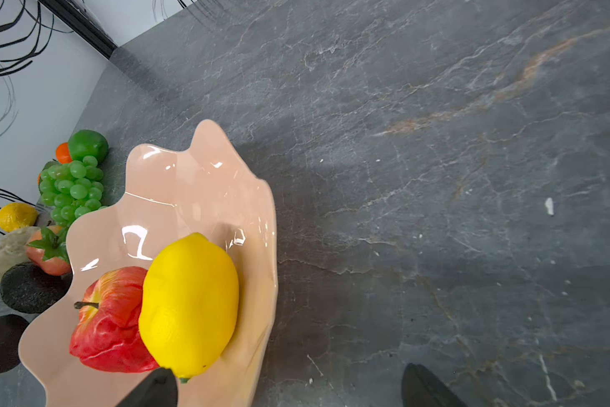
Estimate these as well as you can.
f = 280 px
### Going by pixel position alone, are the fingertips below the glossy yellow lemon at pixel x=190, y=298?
yes

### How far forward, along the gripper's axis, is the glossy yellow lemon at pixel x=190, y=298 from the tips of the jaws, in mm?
71 millimetres

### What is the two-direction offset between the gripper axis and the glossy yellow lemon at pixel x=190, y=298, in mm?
58 millimetres to the left, 30 millimetres down

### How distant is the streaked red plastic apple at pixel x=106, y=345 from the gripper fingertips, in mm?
151 millimetres

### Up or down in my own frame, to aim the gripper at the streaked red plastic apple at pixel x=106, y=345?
down

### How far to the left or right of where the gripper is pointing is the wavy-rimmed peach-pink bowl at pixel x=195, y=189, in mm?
80 millimetres to the left

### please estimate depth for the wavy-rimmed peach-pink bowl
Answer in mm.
250 millimetres

